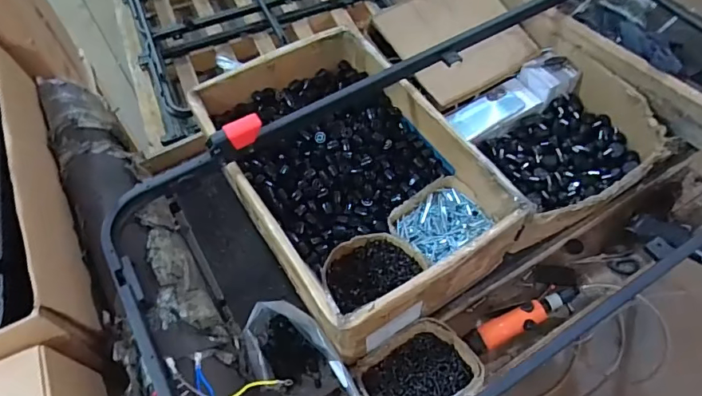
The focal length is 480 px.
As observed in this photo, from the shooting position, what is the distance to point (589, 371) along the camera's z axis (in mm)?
1359

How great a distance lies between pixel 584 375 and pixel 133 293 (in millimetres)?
1256

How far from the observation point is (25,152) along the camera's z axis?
702 millimetres

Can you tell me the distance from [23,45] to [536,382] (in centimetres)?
154.4

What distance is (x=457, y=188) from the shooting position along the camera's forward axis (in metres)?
0.86

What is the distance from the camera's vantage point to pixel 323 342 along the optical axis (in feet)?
2.35

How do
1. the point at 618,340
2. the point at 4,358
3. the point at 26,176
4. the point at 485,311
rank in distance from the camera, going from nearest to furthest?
1. the point at 4,358
2. the point at 26,176
3. the point at 485,311
4. the point at 618,340

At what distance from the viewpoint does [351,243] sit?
0.80 m

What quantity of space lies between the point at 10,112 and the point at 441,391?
0.77 m

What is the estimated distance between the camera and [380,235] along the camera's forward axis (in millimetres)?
802

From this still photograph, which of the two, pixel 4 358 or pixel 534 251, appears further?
pixel 534 251

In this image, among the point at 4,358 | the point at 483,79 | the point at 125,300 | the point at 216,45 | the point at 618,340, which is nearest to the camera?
the point at 4,358

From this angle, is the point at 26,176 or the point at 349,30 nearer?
the point at 26,176

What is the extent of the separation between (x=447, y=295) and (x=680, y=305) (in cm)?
100.0

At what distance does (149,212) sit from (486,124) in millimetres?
645

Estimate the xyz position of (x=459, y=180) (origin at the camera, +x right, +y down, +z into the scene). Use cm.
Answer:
(19.4, -3.2, 85.6)

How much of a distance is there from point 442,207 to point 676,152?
57.5 centimetres

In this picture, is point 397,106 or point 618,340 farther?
point 618,340

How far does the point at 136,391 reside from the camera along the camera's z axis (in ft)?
1.88

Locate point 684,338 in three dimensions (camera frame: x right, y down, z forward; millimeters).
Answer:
(974, 408, 1395)

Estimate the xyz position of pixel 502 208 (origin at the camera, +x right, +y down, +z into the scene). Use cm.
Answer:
(25.4, 1.8, 79.9)

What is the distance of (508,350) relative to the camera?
2.664 feet

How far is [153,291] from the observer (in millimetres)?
645
